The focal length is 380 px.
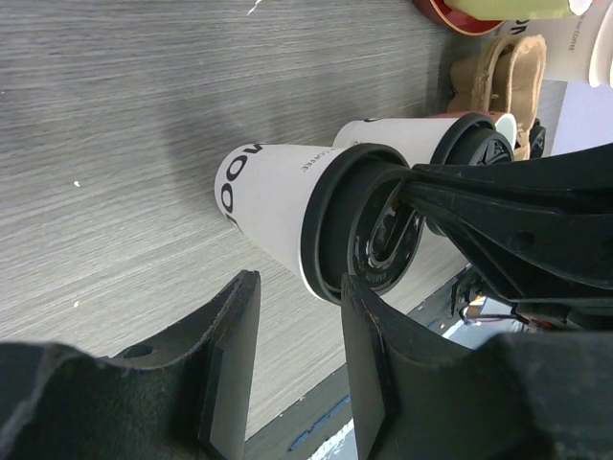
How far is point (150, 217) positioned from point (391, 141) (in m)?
0.176

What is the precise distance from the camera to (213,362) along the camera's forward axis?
0.235 ft

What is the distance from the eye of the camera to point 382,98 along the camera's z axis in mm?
351

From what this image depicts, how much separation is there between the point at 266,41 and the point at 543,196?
0.200 meters

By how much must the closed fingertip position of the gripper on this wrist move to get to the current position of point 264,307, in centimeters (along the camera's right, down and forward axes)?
(-3.4, 4.8, 18.1)

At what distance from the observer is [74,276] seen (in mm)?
217

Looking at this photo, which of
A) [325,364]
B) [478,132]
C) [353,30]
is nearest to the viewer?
[478,132]

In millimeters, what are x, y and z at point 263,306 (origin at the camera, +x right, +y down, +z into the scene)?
(-38, 65, 329)

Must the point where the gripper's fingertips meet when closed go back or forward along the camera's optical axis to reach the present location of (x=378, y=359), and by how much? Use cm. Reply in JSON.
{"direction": "back", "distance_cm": 7.7}

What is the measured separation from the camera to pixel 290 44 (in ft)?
0.876

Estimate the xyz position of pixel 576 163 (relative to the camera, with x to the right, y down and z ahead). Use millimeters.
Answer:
(97, -25, 134)

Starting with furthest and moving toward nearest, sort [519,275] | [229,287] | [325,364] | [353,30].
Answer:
[325,364], [353,30], [519,275], [229,287]

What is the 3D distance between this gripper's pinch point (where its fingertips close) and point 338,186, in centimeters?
5.3

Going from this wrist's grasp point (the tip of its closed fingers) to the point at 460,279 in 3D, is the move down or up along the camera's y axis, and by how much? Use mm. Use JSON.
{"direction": "down", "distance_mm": 59}

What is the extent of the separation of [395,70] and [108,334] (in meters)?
0.322

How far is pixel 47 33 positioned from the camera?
17.6 centimetres

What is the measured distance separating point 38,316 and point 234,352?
0.180 m

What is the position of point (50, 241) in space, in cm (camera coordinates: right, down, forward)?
(-14.0, 0.5, 20.3)

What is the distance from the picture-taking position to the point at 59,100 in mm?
187

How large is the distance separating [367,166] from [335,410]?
37.9 centimetres

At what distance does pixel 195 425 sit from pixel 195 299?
0.226 meters

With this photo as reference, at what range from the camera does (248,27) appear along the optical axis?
0.242 meters

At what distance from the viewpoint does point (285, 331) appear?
0.360m

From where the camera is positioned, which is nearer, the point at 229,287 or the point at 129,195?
the point at 229,287

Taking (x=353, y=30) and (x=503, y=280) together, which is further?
(x=353, y=30)

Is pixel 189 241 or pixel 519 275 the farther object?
pixel 189 241

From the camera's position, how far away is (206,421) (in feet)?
0.222
